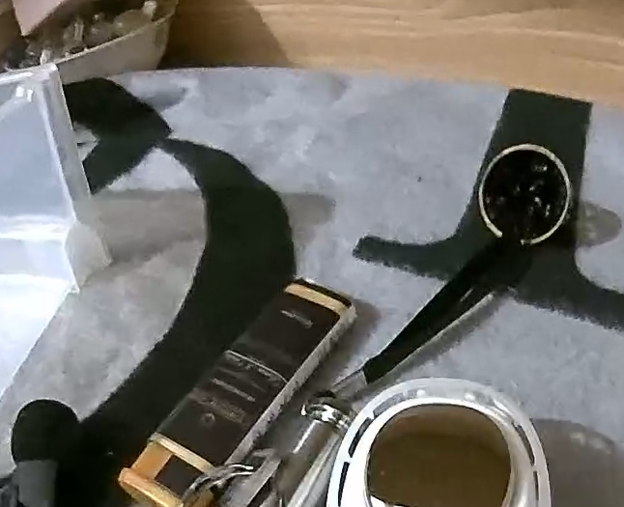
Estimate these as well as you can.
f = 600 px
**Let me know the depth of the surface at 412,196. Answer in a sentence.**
It's about 8.6 in away.

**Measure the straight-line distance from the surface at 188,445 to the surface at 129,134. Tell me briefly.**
Roughly 7.8 in in a straight line.

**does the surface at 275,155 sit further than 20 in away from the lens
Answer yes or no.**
no

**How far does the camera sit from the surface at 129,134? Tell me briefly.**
Roughly 11.4 in.

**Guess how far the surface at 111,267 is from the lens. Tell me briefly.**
Looks like 8.2 in.

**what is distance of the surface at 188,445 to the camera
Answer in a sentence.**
The depth is 5.3 in.

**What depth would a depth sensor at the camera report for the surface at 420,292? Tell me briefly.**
7.1 in, roughly.

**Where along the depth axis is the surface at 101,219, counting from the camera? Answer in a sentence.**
I'd estimate 9.2 in.

